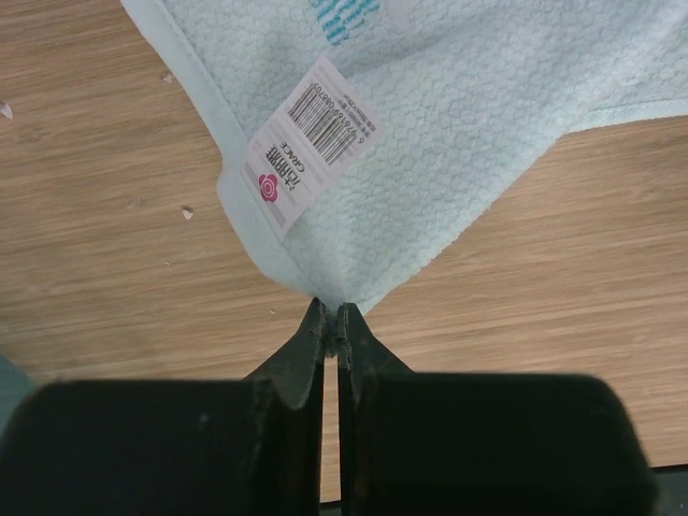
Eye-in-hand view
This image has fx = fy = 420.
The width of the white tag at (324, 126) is three centimetres.
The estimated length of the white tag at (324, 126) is five centimetres.
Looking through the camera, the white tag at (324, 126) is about fifteen centimetres away.
